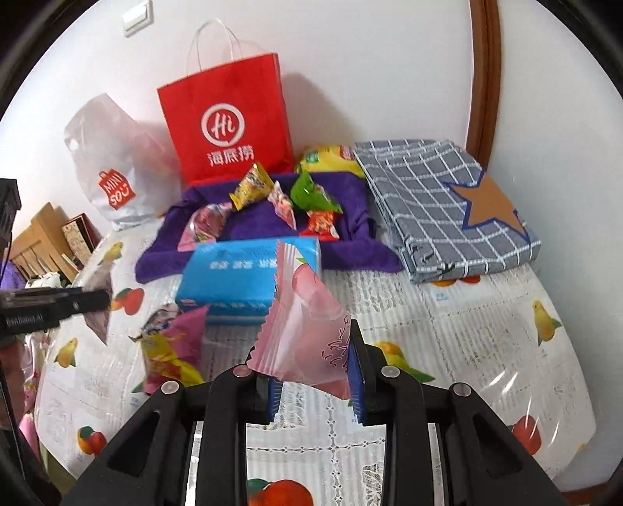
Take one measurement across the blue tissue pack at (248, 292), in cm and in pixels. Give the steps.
True size ≈ 9.4 cm
Edges: (245, 239), (251, 323)
Apparent size = √((251 - 245)² + (323 - 239)²) = 84 px
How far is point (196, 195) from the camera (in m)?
0.43
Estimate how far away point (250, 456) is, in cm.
15.7
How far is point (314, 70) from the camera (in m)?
0.38
